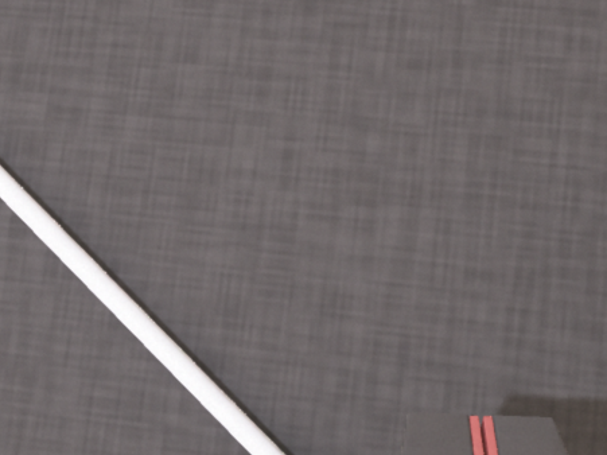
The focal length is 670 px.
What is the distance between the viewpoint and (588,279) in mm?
148

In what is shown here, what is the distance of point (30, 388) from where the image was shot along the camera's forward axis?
16.4 cm

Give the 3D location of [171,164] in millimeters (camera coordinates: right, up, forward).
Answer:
(-32, 15, 167)

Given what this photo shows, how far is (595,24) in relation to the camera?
0.517 ft

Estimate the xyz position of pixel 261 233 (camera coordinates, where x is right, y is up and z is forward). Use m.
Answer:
(-0.010, -0.002, 0.161)

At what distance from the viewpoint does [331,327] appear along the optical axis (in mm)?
155

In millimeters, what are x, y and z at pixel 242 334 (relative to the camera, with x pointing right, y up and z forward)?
(-14, -25, 158)

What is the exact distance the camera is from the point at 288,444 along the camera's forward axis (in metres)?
0.15

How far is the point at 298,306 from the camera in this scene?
0.16 metres

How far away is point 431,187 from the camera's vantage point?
157 millimetres

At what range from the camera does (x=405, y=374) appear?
15.1 centimetres

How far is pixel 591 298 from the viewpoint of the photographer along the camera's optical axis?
14.8 cm
